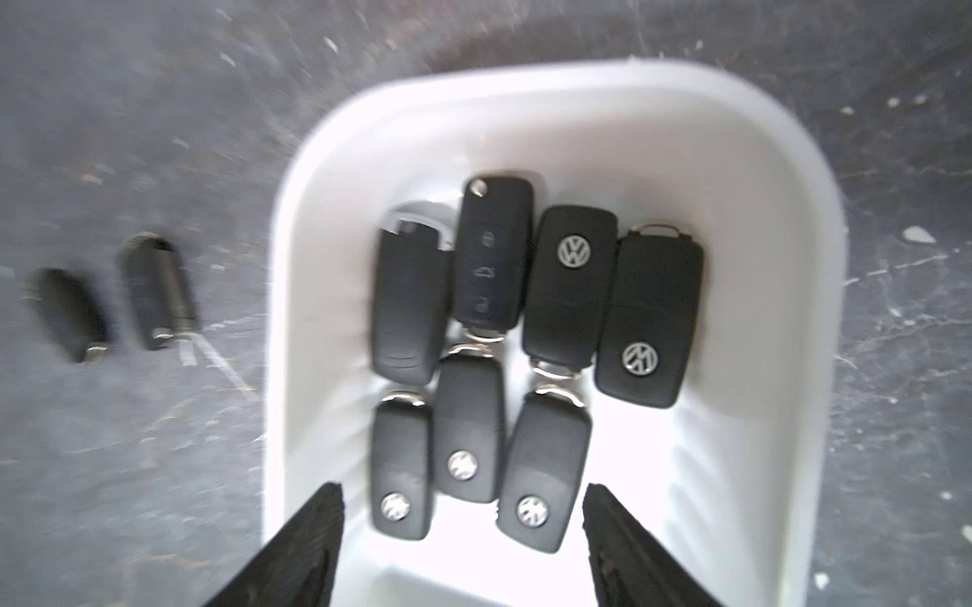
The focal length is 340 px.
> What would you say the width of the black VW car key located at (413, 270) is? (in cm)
3.7 cm
